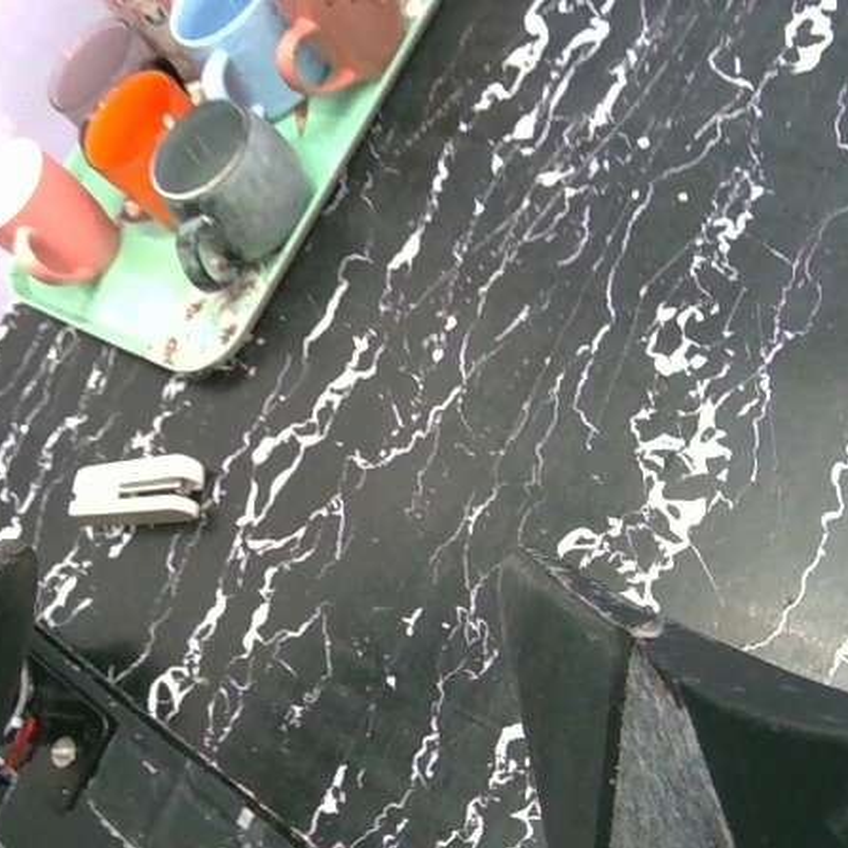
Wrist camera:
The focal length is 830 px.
The distance separating the handle at 196,232 from the fingertips is 17 inches.
